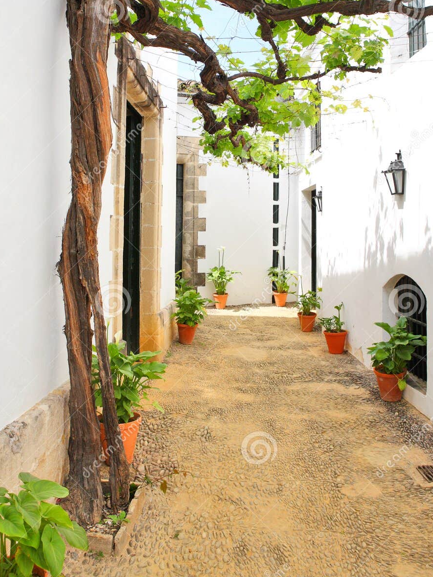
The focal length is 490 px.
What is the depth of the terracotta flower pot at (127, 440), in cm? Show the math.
Edges: (131, 418), (131, 464)
Real size ≈ 24.5 cm
Size in the image = 464 - 418 = 46 px
Depth = focal length * real size / size in the image = 490 * 24.5 / 46 = 261.0 cm
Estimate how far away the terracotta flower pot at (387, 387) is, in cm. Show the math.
Edges: (374, 368), (399, 401)
Real size ≈ 33.1 cm
Size in the image = sqrt((399 - 374)^2 + (401 - 368)^2) = 41 px
Depth = focal length * real size / size in the image = 490 * 33.1 / 41 = 395.6 cm
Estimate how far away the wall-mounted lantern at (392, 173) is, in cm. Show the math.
Edges: (399, 150), (398, 196)
Real size ≈ 37.1 cm
Size in the image = sqrt((399 - 398)^2 + (196 - 150)^2) = 46 px
Depth = focal length * real size / size in the image = 490 * 37.1 / 46 = 395.2 cm
